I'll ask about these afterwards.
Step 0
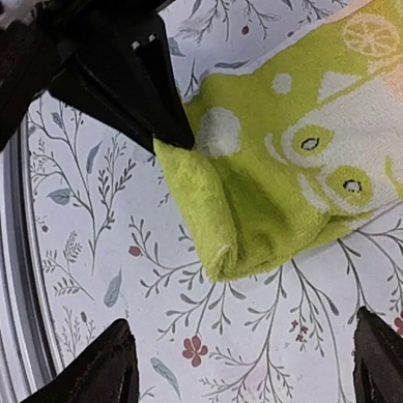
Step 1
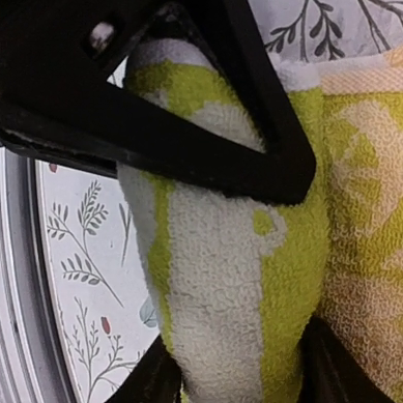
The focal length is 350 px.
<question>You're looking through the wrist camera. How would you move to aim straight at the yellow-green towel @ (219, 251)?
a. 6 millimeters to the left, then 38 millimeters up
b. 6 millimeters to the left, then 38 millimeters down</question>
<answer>a</answer>
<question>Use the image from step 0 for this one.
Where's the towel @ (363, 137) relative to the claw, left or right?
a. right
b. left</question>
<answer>a</answer>
